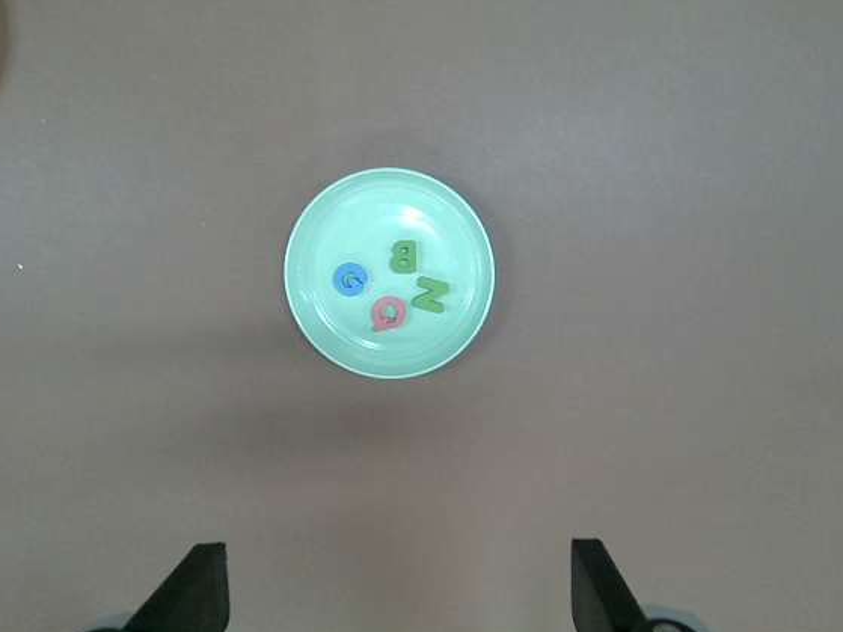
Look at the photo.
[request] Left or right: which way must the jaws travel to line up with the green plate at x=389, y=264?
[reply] left
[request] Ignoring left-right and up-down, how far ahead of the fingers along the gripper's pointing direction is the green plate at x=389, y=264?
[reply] 16.5 in
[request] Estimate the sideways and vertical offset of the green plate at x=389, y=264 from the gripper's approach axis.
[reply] 1.3 in to the left; 3.3 in up
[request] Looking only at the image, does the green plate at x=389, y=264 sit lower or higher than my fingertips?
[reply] higher
